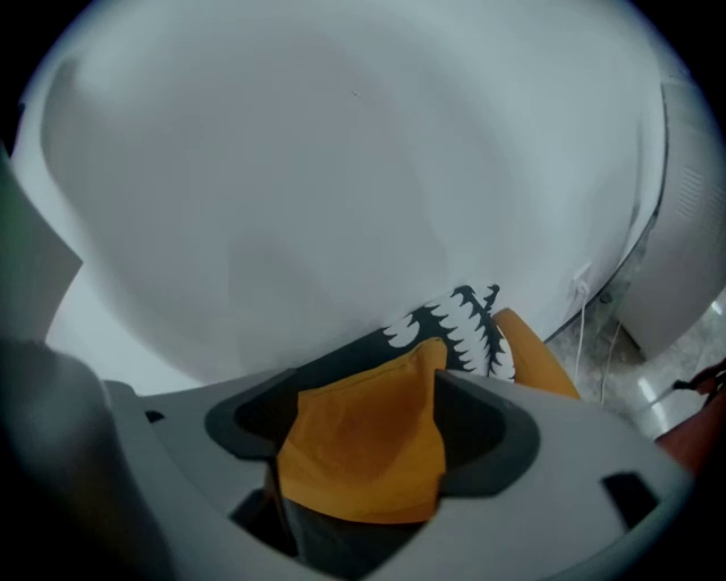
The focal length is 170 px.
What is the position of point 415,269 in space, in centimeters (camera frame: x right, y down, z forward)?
(6.0, -2.2, 19.3)

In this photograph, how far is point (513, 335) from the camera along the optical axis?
21.7cm

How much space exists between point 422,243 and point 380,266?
51mm

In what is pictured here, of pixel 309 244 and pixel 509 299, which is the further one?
pixel 509 299

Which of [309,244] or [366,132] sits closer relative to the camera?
[366,132]

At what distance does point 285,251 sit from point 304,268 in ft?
0.09

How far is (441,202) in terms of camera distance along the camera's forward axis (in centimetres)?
14.9

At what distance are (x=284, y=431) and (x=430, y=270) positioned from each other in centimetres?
19.9

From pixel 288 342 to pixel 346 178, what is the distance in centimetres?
23.4

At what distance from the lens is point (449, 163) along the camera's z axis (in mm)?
127

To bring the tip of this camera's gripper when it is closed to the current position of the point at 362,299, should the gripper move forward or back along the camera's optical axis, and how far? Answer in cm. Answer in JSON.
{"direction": "forward", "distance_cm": 10.4}

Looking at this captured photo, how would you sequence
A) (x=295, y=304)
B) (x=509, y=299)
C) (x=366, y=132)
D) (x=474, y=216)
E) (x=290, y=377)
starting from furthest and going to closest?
(x=509, y=299) > (x=295, y=304) > (x=474, y=216) > (x=366, y=132) > (x=290, y=377)

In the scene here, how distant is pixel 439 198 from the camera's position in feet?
0.48

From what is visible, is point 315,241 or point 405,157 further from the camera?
point 315,241

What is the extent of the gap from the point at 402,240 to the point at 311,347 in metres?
0.21

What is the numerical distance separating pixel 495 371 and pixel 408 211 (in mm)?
225

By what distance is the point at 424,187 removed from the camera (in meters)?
0.14

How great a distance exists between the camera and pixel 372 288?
0.664 ft

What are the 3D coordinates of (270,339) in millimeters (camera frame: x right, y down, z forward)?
(-145, 79, 240)

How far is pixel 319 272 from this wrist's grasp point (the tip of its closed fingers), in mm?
112

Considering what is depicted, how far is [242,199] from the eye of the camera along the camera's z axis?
0.13 metres

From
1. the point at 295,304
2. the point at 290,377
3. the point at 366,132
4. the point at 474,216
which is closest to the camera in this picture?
the point at 290,377

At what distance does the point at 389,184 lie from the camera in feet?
0.45

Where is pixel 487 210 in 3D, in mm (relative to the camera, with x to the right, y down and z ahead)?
(136, -87, 156)

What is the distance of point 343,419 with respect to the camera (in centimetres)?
13.3

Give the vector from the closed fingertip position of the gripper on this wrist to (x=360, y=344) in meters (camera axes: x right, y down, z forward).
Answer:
(0.001, 0.028, 0.135)

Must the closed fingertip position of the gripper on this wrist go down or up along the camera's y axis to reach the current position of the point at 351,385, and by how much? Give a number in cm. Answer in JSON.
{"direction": "down", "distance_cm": 3.7}
